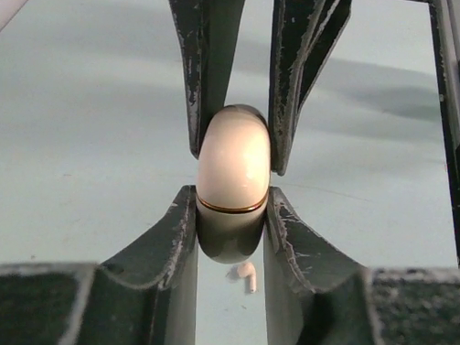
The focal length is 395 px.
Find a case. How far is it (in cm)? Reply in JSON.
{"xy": [233, 177], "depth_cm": 11.8}
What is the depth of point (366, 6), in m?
0.701
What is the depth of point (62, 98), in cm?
56.4
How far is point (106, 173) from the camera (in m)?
0.491
